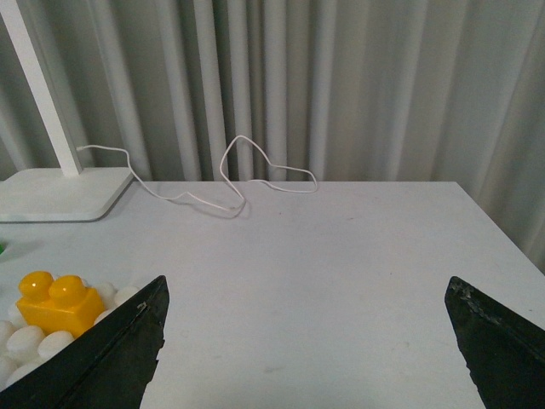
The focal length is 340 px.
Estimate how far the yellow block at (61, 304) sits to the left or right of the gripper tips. 7.2 inches to the left
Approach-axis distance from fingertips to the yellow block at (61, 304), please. roughly 4.9 inches
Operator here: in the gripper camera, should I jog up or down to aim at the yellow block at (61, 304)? down
